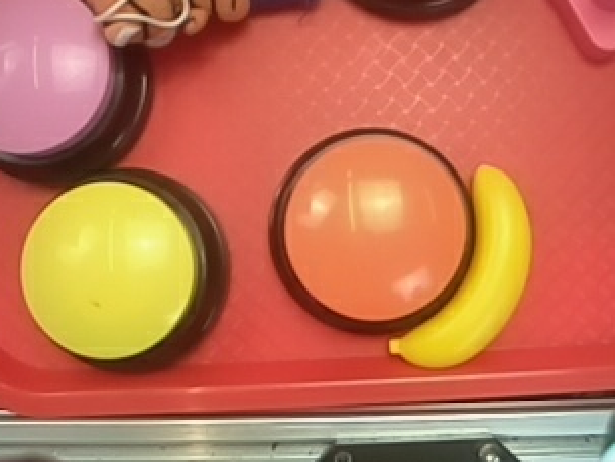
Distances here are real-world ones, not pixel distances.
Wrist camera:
Q1. Estimate the distance that separates the spot at pixel (204, 364) and the spot at pixel (15, 358). A rough figure will do.
A1. 8cm

Q2. How far away from the viewer does the spot at pixel (537, 410) sit? A rough figure will do.
A2. 27cm

Q3. Quick one: depth of the spot at pixel (144, 45)? A rough figure will do.
A3. 29cm

Q4. Please report the distance between the lens and the spot at pixel (541, 37). A rough figure will do.
A4. 29cm

Q5. Say how far the spot at pixel (537, 410) is from the spot at pixel (541, 37). A rough figure will do.
A5. 16cm

Q6. how far the spot at pixel (182, 214) from the spot at pixel (144, 45)
A rough figure will do.
A6. 8cm

